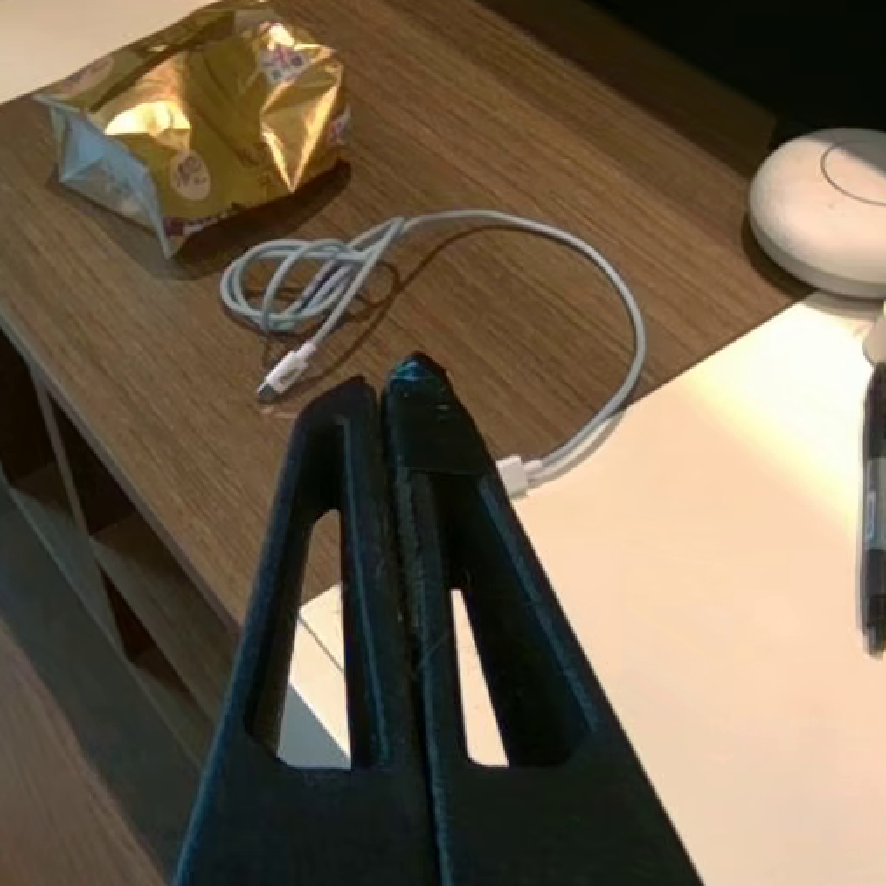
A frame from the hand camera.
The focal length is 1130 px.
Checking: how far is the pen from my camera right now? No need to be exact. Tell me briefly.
Looking through the camera, the pen is about 47 cm away.
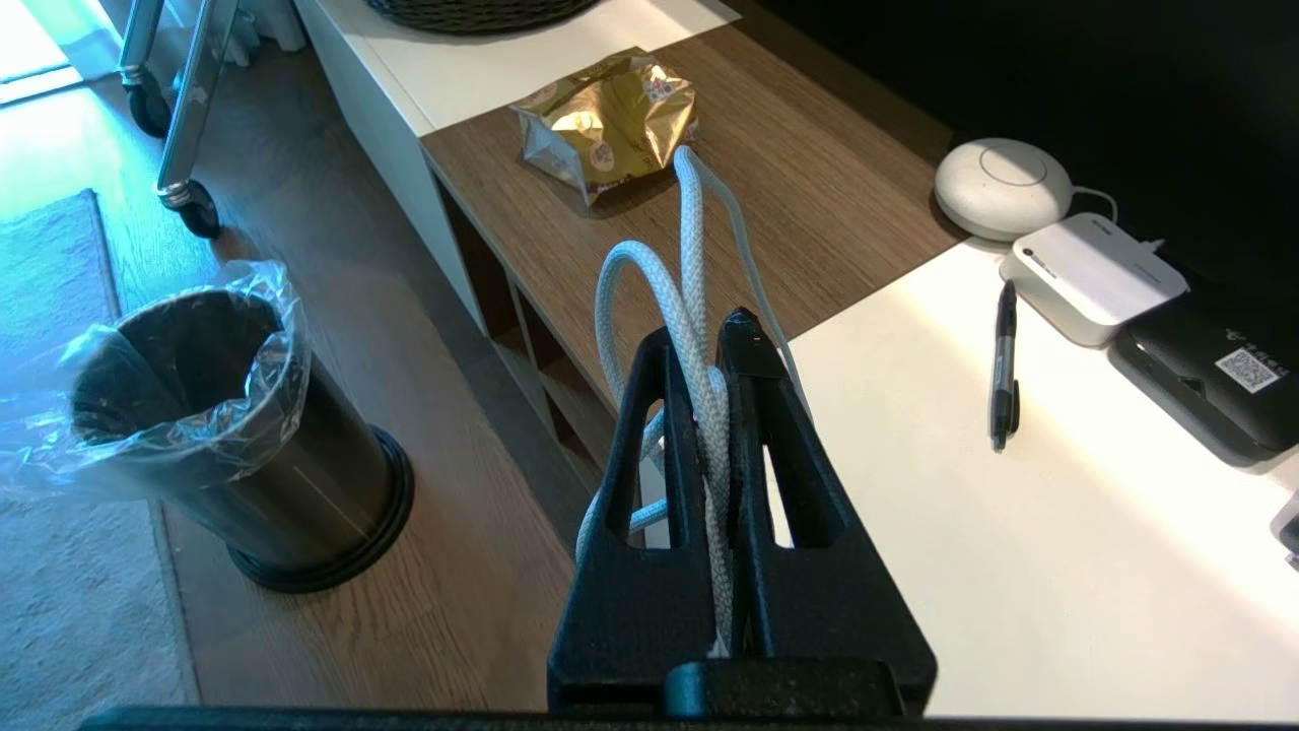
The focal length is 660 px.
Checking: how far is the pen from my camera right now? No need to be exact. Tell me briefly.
Looking through the camera, the pen is about 41 cm away.
